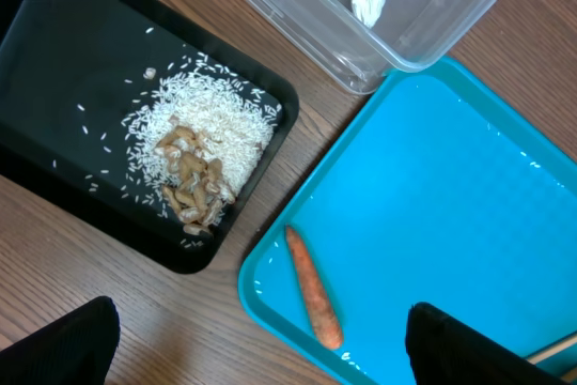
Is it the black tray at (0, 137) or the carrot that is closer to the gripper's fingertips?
the carrot
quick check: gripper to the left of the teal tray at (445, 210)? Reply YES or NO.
YES
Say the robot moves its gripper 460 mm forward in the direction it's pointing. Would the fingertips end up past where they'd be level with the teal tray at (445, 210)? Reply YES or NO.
YES
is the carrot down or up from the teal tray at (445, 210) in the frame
down
